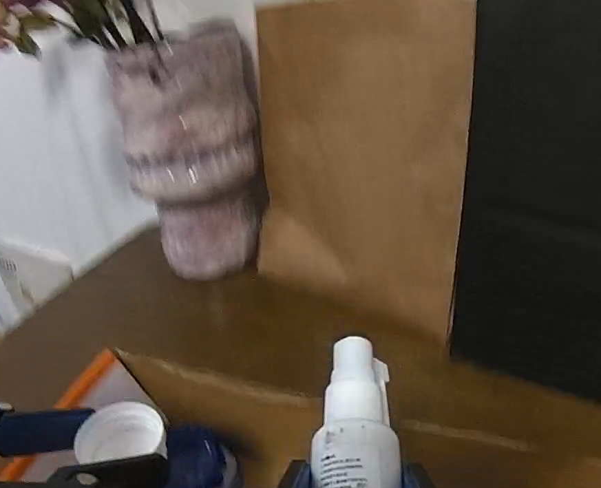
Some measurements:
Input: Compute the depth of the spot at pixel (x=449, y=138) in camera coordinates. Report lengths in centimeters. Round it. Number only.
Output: 34
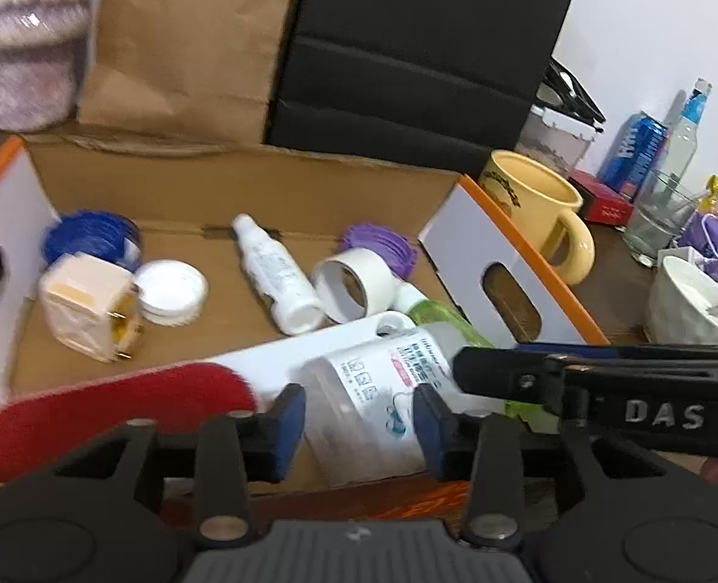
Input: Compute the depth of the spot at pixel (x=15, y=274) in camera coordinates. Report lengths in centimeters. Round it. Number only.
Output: 20
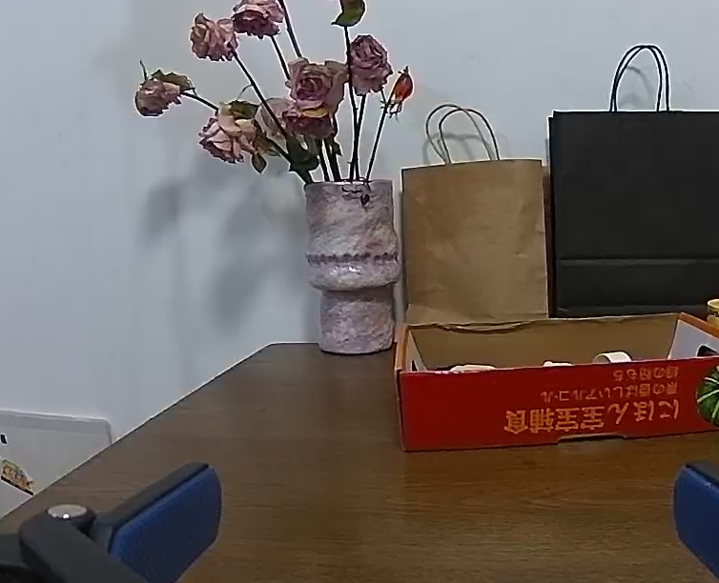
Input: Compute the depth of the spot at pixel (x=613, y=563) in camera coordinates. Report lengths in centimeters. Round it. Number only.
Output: 37
